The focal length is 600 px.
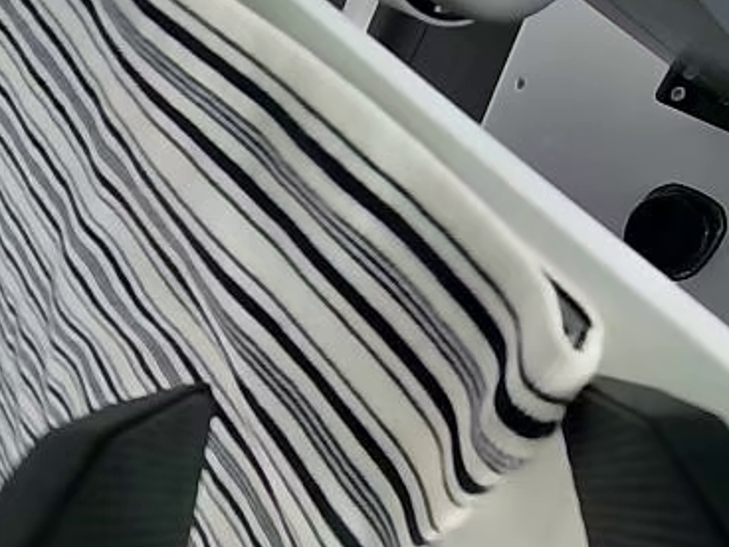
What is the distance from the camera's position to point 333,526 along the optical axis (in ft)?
0.410

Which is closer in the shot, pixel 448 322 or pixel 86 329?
pixel 448 322

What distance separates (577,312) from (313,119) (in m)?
0.061

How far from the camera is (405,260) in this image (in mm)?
108

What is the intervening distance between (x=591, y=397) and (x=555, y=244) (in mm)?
25

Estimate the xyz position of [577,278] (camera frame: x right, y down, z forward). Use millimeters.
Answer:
(33, 1, 95)

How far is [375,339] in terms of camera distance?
4.48 inches

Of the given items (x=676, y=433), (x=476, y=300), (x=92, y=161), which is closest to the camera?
(x=676, y=433)

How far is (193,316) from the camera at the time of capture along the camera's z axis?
0.508 feet

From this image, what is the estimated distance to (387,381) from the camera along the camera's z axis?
113mm

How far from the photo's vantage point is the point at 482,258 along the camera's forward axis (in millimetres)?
99

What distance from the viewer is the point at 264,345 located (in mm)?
135

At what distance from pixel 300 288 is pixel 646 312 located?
0.215 feet

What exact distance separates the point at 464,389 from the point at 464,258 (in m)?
0.022

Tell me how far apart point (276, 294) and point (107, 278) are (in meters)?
0.082

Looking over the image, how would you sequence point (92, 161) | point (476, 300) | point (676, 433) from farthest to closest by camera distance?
point (92, 161), point (476, 300), point (676, 433)

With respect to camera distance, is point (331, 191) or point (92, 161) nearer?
point (331, 191)

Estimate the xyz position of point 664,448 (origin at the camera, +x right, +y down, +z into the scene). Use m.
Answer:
(0.034, 0.020, 0.066)

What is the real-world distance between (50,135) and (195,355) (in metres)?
0.103

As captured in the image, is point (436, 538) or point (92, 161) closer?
point (436, 538)

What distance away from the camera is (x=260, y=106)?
0.422 feet

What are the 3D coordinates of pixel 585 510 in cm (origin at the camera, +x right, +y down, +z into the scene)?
(3.2, 3.4, 8.2)

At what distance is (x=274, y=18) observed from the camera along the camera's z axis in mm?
136
